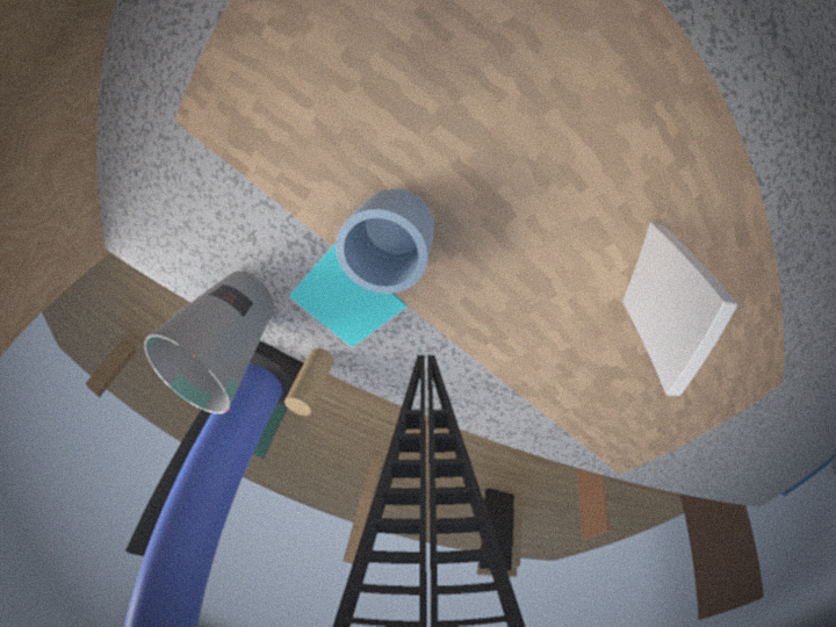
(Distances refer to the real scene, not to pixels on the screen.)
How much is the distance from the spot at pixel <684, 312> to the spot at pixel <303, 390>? 28.9 centimeters
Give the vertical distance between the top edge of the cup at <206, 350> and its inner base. 9.9 centimeters
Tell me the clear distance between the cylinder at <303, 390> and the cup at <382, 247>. 12.5 centimeters
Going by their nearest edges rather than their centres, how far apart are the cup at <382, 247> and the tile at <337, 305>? 1.7 centimeters
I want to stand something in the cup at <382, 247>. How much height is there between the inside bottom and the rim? 4.2 centimeters
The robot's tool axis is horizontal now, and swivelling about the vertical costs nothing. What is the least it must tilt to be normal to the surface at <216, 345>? 7 degrees
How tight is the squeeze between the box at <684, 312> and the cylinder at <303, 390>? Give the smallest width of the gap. 26.8 centimeters
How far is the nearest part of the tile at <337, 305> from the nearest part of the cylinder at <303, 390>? 2.9 centimeters
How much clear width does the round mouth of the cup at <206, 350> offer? 8.3 centimeters
